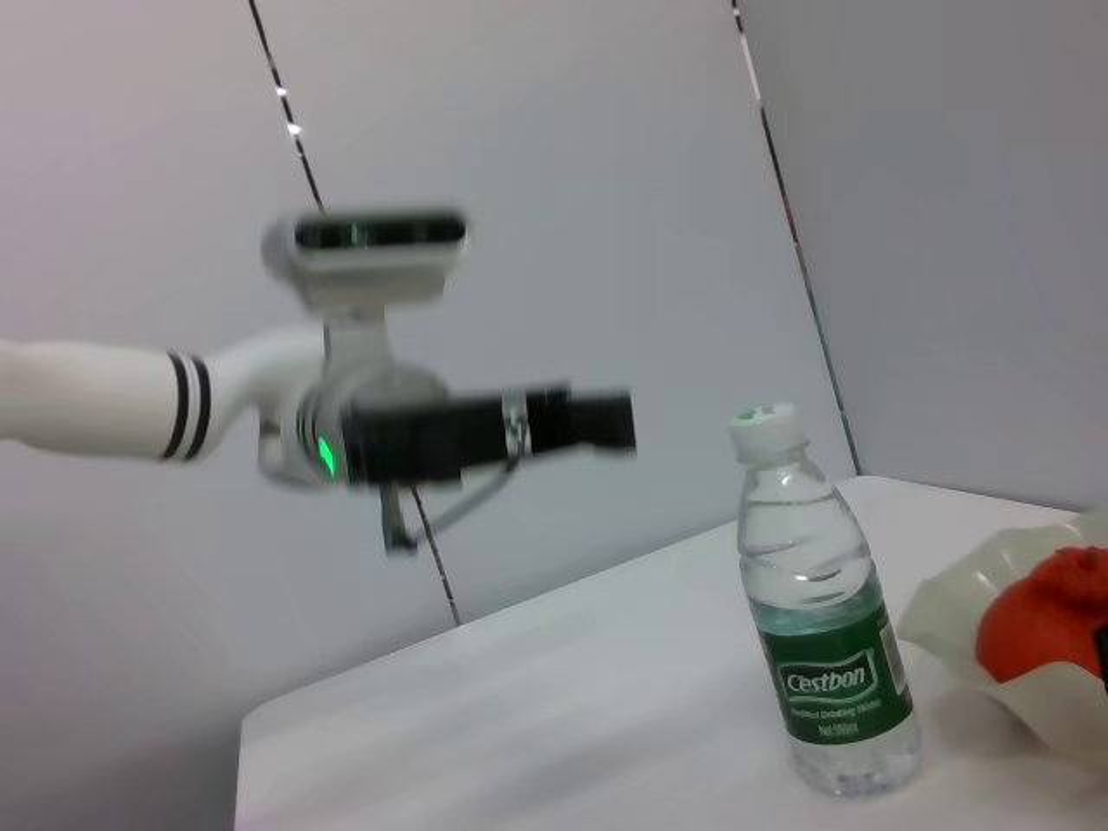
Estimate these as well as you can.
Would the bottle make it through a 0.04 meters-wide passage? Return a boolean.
false

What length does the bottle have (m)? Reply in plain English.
Maybe 0.179 meters.

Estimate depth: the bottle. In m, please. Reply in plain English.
The bottle sits about 0.461 meters away.

